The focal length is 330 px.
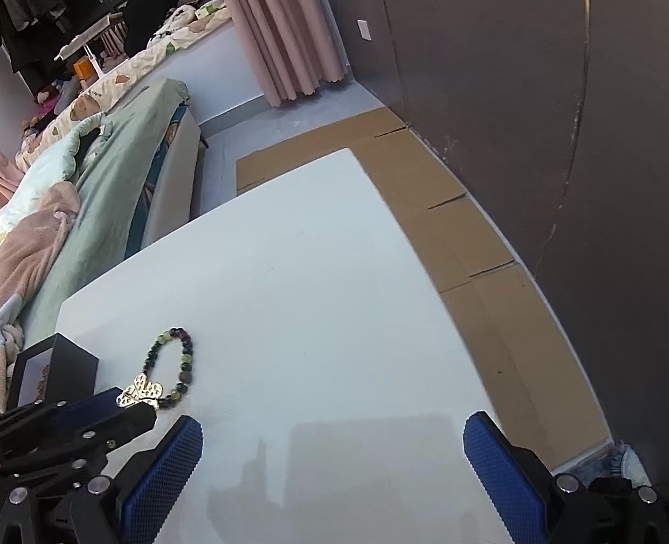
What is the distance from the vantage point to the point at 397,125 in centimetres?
119.2

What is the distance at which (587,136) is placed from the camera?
355mm

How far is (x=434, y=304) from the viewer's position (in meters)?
0.20

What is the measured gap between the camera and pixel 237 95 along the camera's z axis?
1.55m

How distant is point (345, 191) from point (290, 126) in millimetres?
1298

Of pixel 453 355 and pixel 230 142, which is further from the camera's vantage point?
pixel 230 142

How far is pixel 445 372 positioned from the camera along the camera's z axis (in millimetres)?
177

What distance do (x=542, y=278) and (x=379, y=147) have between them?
73.0cm

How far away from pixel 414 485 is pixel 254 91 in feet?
6.07

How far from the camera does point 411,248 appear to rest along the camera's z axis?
0.24m

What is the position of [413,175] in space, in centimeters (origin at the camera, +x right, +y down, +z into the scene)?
(24.1, -30.4, 98.5)

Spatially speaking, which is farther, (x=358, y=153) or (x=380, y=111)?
(x=380, y=111)

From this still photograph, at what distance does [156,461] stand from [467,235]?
828 mm

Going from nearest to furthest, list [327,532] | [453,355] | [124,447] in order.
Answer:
[327,532], [453,355], [124,447]

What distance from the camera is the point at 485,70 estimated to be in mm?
536

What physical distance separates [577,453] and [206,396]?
634mm

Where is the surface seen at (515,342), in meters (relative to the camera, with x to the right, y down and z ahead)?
(0.371, 0.132, 0.597)

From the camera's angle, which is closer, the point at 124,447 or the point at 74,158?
the point at 124,447

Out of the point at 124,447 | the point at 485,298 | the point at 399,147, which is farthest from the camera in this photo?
the point at 399,147

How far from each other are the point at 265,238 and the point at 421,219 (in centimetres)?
65.1

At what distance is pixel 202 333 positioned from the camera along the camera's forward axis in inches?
9.88

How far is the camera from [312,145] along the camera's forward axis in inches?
49.58

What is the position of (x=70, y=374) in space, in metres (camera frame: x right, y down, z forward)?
(-0.248, 0.085, 0.226)
